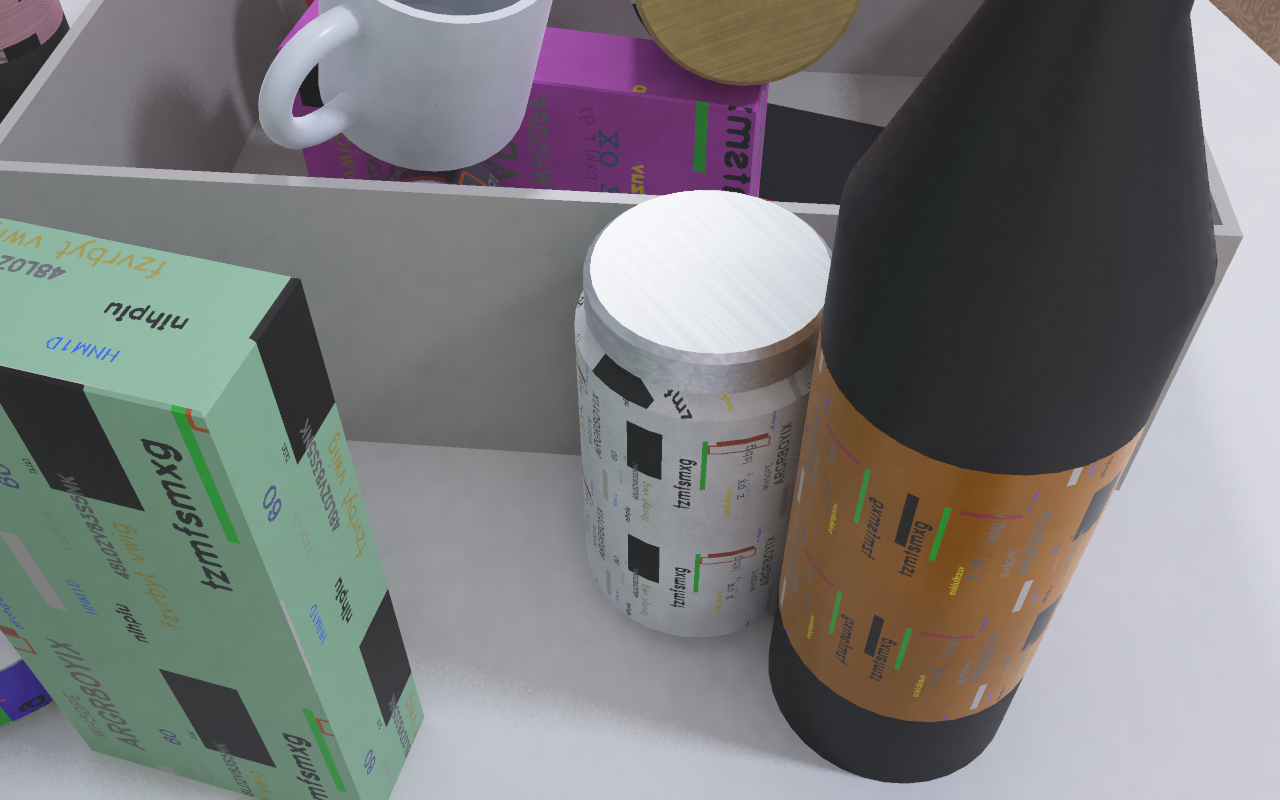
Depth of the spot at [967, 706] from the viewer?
roughly 329 millimeters
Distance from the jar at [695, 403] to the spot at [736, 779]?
roughly 127 millimeters
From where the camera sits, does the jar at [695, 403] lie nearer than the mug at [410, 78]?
yep
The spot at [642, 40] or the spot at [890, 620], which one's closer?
the spot at [890, 620]
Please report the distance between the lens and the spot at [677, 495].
roughly 334 millimeters
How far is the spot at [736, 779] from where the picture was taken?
roughly 363 millimeters
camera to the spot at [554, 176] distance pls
roughly 478 millimeters
